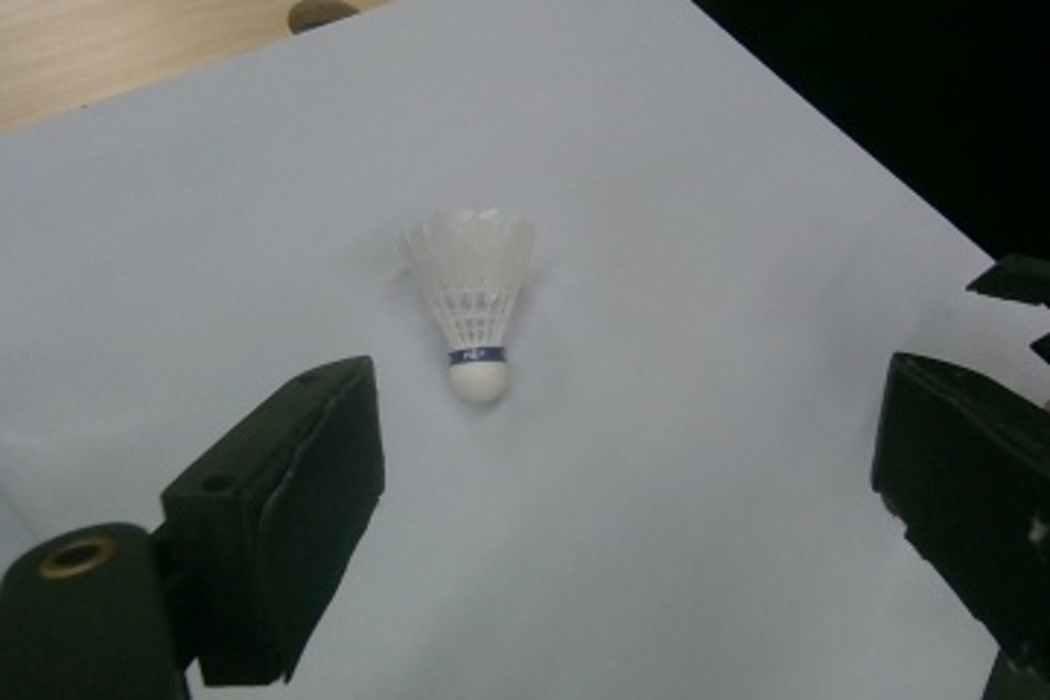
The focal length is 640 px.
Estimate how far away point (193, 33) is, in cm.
35.9
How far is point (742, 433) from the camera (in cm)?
32.9
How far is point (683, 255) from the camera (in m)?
0.371
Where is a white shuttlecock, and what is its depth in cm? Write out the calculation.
Position in the image: (468, 249)
Edges: (468, 211), (468, 401)
Size in the image = 401 − 211 = 190 px
Real size ≈ 8.1 cm
Distance from the camera = focal length × real size / size in the image = 640 × 8.1 / 190 = 27.3 cm
